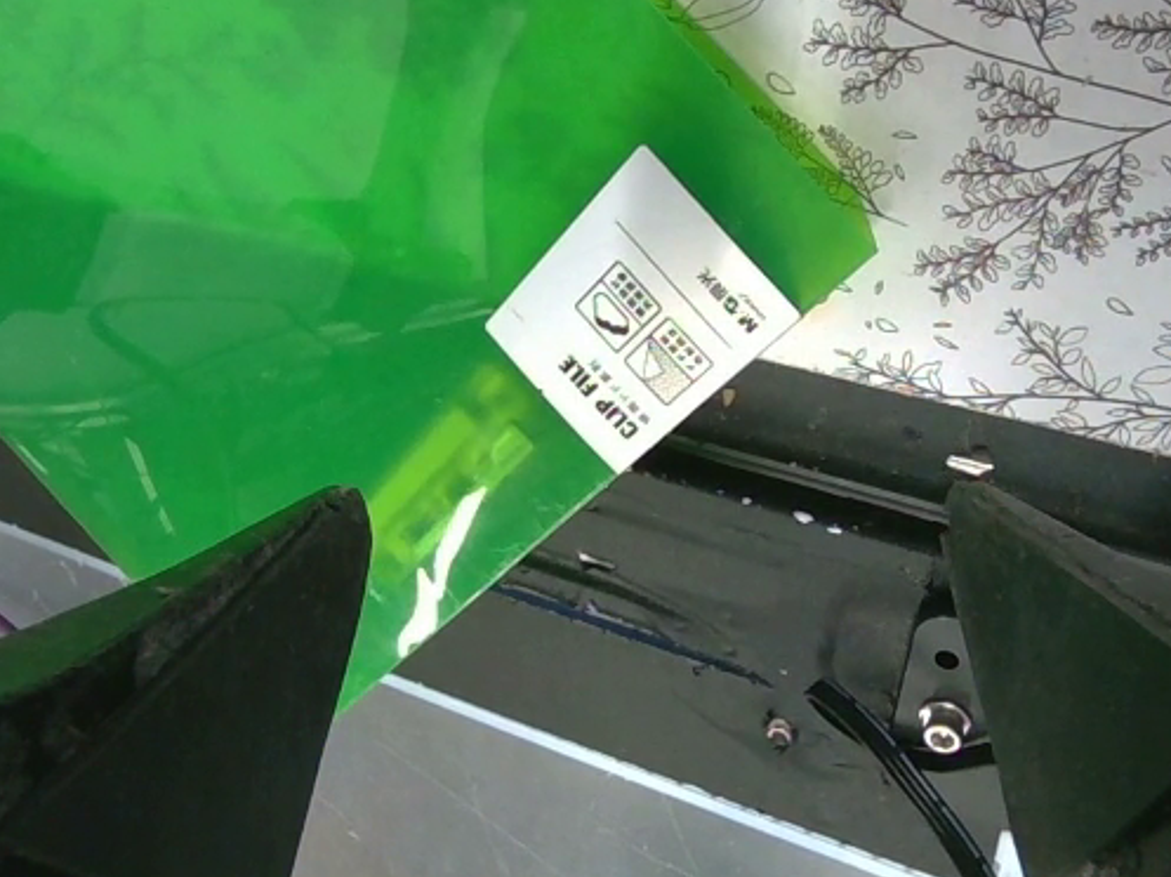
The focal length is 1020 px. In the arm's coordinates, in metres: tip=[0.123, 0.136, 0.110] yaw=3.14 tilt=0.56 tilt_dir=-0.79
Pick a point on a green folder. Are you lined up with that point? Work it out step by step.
Green folder: at (307, 62)
Spot straight below the gripper: (825, 283)
Error right in the picture ≈ -0.146 m
Error up in the picture ≈ 0.036 m
Picture right, in the arm's axes = (cos(yaw), sin(yaw)) = (cos(3.14), sin(3.14)) = (-1.000, 0.002)
Picture up, in the arm's axes = (-sin(yaw), cos(yaw)) = (-0.002, -1.000)
Move = error right × picture right + error up × picture up = -0.146 × (-1.000, 0.002) + 0.036 × (-0.002, -1.000) = (0.146, -0.036) m
Target = tip + move = (0.123, 0.136) + (0.146, -0.036) = (0.269, 0.100) m
Distance to move = √(0.146² + (-0.036)²) = 0.150 m
Lined up (within 0.02 m)? 0.150 ≥ 0.02, so no
